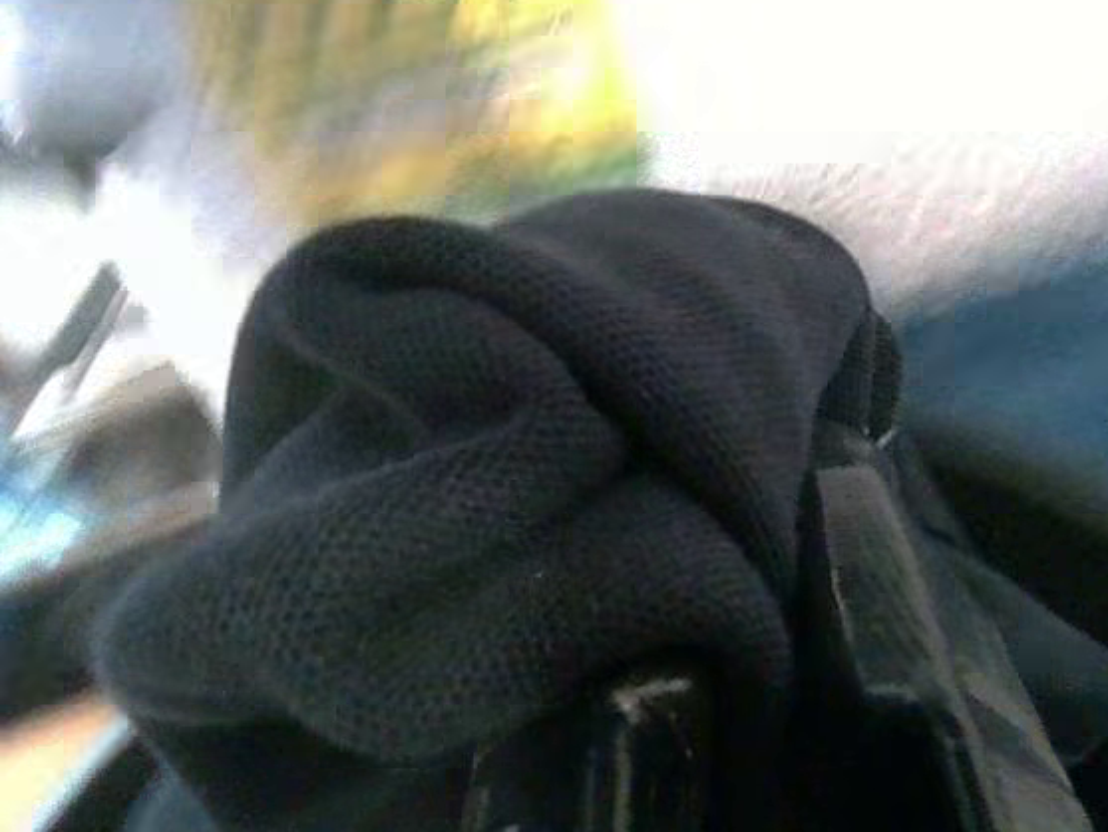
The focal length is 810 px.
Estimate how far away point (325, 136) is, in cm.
16.6
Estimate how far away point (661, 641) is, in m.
0.056
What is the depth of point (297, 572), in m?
0.055
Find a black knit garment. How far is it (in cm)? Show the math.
Pixel: (520, 438)
Edge pixels: (458, 225), (505, 730)
Size in pixels = sqrt((505 - 458)^2 + (730 - 225)^2) = 507 px
Real size ≈ 3.7 cm
Distance = focal length * real size / size in pixels = 810 * 3.7 / 507 = 5.9 cm
